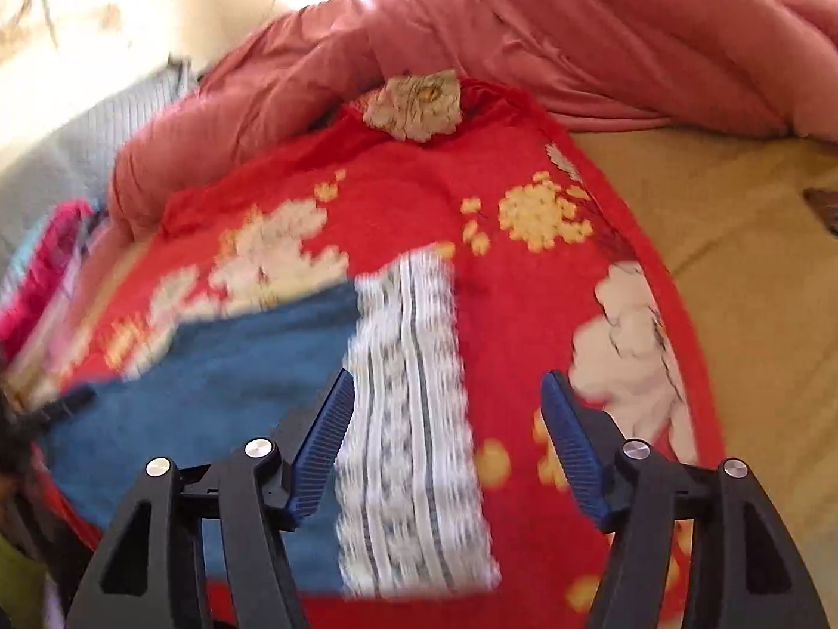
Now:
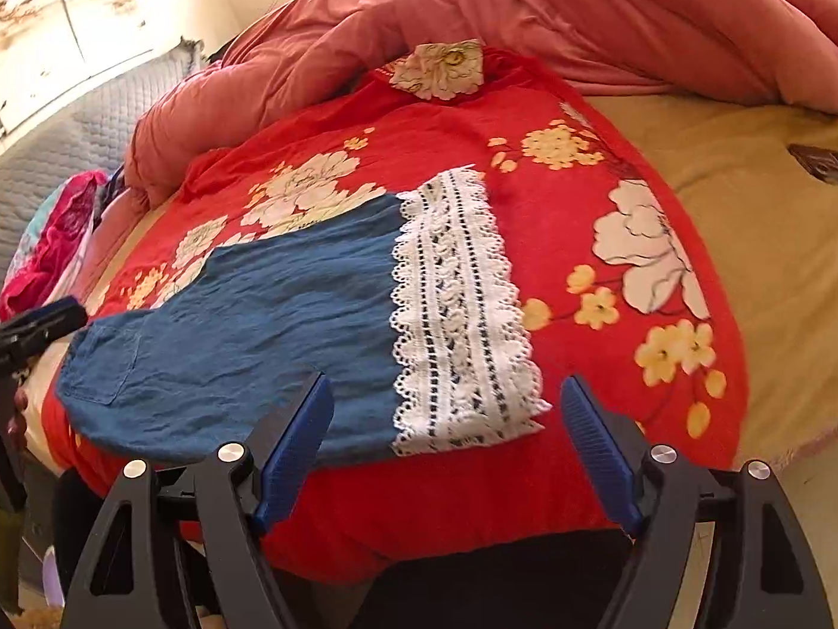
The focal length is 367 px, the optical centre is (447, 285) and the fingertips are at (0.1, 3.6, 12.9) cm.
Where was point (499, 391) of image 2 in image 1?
[440, 566]
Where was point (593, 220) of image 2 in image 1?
[573, 332]
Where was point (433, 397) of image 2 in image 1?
[375, 553]
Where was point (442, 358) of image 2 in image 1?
[386, 506]
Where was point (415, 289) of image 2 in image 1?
[361, 420]
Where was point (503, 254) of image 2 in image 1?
[459, 383]
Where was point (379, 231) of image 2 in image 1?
[337, 323]
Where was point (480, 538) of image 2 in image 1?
out of view
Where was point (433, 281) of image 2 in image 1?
[381, 414]
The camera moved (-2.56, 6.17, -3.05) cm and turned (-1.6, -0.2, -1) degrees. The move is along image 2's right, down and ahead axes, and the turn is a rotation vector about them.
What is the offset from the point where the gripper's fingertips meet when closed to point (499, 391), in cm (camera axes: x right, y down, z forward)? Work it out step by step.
In image 1: (440, 566)
Lens distortion: too large to triangulate
Estimated depth ≈ 14.5 cm
Right of the camera ≈ 2.2 cm
Down from the camera ≈ 4.3 cm
Offset = (right, down, depth) - fingertips = (2.2, 4.3, 14.5) - (0.1, 3.6, 12.9) = (2.1, 0.7, 1.6) cm
Between the fingers? maybe
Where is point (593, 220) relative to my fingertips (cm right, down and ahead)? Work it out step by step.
In image 1: (573, 332)
Lens distortion: small
With the camera's turn undone = (573, 332) rotated by (1.6, 0.2, 1) degrees = (573, 324)
Shift in y = 324 - 220 = 104 px
Pixels from centre = 324 - 285 = 39 px
Depth = (focal length × move down - pixels from centre × move ahead) / shift = (367 × 6.17 - 39 × (-3.05)) / 104 = (2264.39 - (-118.95)) / 104 = 2383.34 / 104 = 22.9 cm
Right of the camera ≈ 9.8 cm
Down from the camera ≈ -4.3 cm
Offset = (right, down, depth) - fingertips = (9.8, -4.3, 22.9) - (0.1, 3.6, 12.9) = (9.7, -7.9, 10.0) cm
Between the fingers? no
